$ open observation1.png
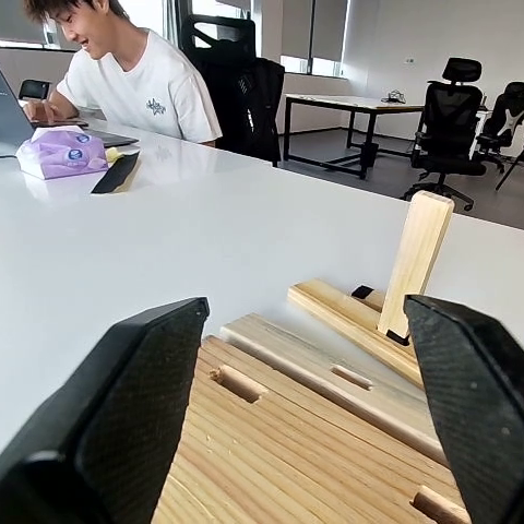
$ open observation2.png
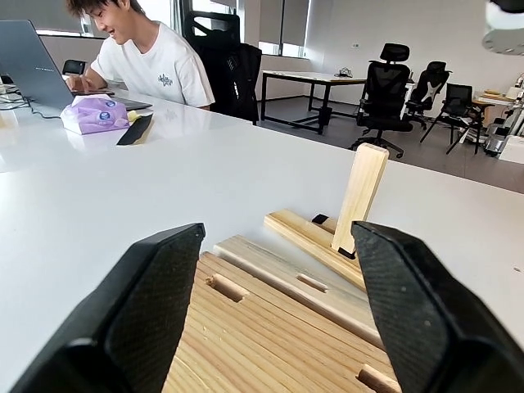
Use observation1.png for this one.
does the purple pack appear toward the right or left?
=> left
